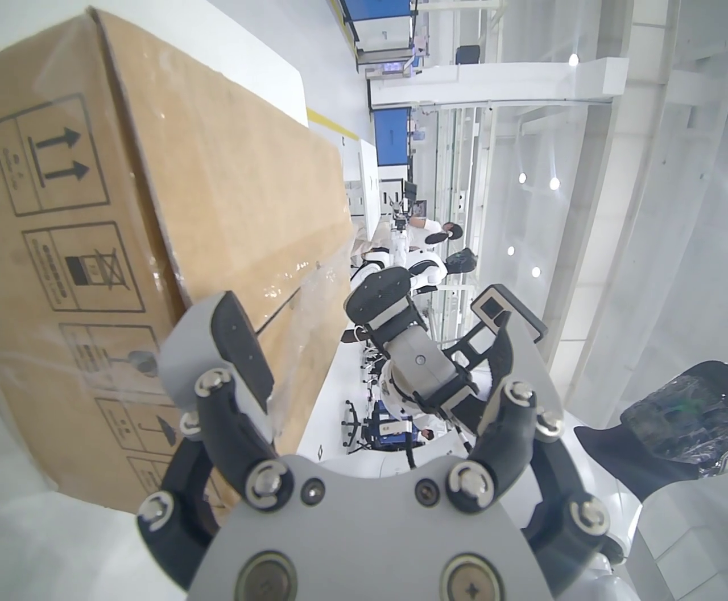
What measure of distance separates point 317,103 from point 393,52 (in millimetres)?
3113

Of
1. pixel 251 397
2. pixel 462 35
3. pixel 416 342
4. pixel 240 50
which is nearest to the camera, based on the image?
pixel 251 397

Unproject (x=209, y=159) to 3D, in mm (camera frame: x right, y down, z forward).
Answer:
(-69, -59, 111)

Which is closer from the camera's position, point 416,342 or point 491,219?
point 416,342

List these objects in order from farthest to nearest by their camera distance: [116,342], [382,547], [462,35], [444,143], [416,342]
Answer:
[444,143], [462,35], [416,342], [116,342], [382,547]

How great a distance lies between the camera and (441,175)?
6411 mm

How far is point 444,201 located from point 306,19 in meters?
4.84

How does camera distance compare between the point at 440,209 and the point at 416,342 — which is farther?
the point at 440,209

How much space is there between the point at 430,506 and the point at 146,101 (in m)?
0.14

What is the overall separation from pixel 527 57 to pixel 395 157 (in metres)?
2.93

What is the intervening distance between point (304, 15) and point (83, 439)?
3524 millimetres

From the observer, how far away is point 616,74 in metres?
3.45

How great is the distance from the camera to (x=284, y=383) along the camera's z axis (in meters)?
0.18

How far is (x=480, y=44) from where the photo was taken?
4.84 m

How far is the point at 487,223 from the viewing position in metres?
6.28

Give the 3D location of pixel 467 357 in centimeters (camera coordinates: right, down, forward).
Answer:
(10.4, 6.2, 29.3)

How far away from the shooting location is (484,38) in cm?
475.3

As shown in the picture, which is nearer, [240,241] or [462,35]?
[240,241]

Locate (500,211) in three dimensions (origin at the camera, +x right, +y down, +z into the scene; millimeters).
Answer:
(2913, -2015, 6118)

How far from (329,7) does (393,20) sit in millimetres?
1175

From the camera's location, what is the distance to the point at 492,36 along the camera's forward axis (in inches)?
181.92

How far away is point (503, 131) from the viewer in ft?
18.23

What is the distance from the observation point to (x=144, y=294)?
0.09 meters
